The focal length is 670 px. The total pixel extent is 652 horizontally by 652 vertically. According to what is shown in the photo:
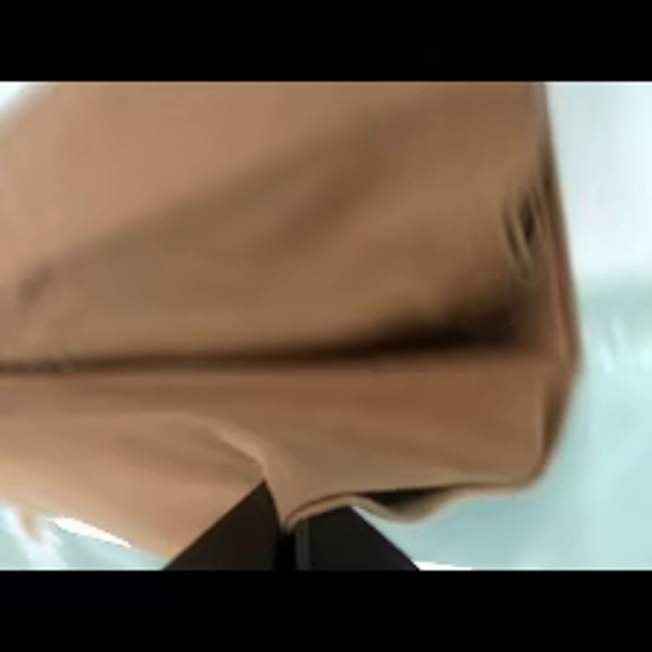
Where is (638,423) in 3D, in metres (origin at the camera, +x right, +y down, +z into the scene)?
(0.115, 0.020, 0.217)

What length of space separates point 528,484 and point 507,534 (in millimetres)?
26

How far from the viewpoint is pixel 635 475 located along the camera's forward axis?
0.733ft

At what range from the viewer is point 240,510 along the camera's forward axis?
0.163 meters

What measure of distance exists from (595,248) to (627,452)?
0.227 feet

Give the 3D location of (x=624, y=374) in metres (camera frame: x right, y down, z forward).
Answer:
(0.110, 0.004, 0.216)

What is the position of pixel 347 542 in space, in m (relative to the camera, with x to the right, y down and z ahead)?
(0.014, 0.039, 0.143)

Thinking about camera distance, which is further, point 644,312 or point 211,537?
point 644,312

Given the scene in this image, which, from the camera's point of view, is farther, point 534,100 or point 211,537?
point 534,100

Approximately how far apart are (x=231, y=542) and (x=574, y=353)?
14.3 centimetres

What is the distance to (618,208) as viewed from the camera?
201 millimetres

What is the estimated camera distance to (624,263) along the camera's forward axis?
205 millimetres

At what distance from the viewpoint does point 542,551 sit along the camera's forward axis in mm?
256

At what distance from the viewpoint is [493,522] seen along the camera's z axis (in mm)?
267

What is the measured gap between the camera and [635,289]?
0.673 feet

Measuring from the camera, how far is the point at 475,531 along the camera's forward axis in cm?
27.4

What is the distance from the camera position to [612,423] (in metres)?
0.223

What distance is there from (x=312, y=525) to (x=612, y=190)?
5.34 inches
